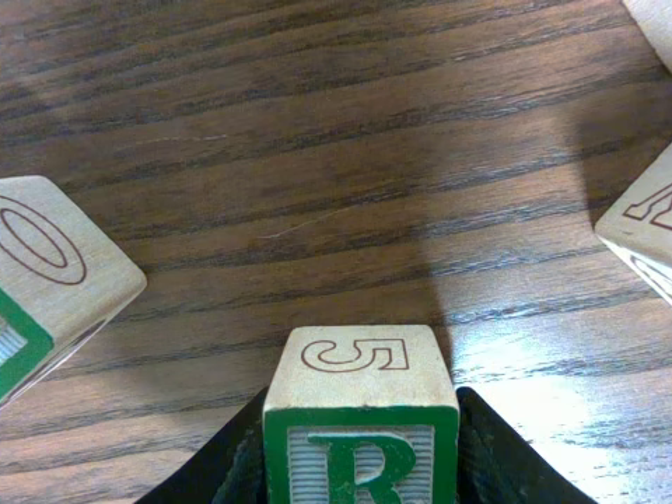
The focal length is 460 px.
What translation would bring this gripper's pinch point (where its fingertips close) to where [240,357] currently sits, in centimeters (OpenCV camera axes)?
(-2.5, -1.1, 0.5)

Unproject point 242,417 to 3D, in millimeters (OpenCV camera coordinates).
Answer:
(-16, 29, 81)

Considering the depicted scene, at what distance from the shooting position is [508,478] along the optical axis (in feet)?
0.199

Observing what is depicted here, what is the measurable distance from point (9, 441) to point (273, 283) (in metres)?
0.074

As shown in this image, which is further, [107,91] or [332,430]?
[107,91]

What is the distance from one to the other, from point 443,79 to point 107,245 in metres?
0.073

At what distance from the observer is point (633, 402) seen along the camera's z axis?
3.88 inches

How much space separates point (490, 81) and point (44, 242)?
0.084 metres

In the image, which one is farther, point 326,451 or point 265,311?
point 265,311

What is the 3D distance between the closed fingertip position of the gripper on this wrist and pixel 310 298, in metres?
0.026

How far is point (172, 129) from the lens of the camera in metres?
0.089

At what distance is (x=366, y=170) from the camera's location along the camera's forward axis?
8.9 cm

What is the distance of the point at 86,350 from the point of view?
0.333ft

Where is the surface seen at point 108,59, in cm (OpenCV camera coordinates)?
(-4.2, -3.6, 8.7)

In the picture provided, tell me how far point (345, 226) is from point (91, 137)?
52mm

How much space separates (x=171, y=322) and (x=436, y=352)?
5.6 centimetres

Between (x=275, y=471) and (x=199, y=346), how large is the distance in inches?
1.49

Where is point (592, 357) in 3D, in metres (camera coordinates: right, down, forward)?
(0.057, 0.023, 0.096)

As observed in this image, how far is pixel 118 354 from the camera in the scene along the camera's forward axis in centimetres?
10.1

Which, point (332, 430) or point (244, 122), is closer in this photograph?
point (332, 430)

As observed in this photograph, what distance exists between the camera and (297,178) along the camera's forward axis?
90 mm

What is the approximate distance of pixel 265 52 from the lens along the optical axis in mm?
85

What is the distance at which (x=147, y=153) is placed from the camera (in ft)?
0.297

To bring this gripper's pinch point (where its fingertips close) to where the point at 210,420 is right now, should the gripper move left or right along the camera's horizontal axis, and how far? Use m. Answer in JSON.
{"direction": "left", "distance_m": 0.033}
